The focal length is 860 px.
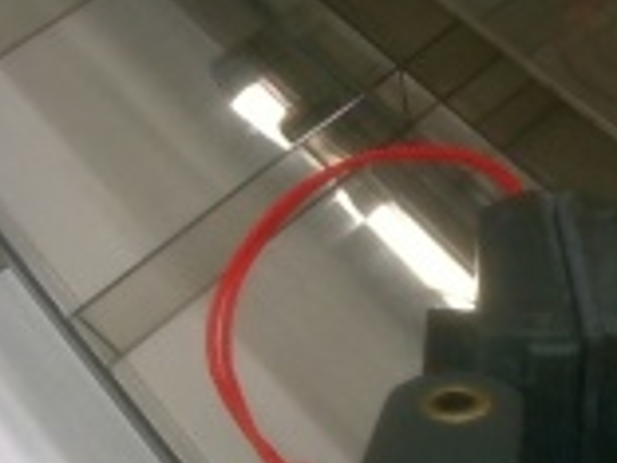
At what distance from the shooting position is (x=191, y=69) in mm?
226

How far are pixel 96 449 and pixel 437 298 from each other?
74 mm

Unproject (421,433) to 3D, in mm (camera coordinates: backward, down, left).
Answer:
(-68, 16, -9)

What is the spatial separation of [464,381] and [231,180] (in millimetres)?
140

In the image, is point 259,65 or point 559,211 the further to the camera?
point 259,65

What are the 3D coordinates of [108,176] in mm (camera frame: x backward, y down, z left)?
(-214, -13, 45)

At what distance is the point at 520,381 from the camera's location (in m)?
0.079

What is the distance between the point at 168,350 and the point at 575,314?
4.79 inches

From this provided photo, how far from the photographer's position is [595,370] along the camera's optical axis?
0.077 m

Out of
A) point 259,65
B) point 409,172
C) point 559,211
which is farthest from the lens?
point 259,65

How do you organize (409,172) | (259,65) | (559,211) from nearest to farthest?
(559,211), (409,172), (259,65)

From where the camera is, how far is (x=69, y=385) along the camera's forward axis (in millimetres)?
188

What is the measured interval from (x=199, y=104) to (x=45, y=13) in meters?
0.054

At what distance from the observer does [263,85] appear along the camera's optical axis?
0.220 metres

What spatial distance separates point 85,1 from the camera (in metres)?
0.242

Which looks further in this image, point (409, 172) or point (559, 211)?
point (409, 172)

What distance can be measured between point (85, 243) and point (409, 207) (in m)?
0.073

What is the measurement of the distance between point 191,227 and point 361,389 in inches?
2.19

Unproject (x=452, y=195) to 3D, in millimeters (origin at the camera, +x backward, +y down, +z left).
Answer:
(-196, -8, -34)

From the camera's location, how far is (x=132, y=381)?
187 millimetres

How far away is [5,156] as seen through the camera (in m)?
0.220

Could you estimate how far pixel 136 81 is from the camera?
8.95 inches
